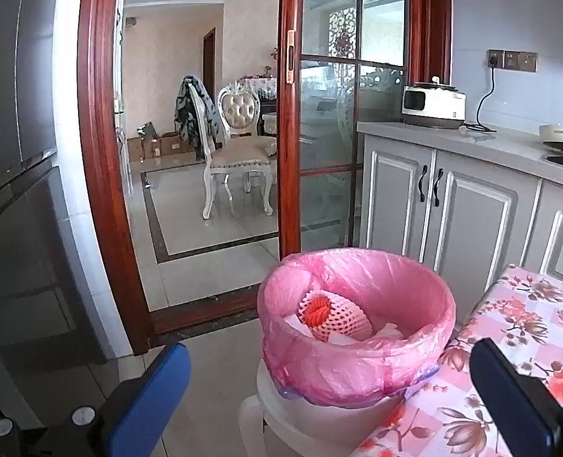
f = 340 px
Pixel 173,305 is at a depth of 1563mm.
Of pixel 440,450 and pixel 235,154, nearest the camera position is pixel 440,450.
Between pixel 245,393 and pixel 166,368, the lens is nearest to pixel 166,368.
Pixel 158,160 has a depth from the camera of 4929mm.
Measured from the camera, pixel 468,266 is 951mm away.
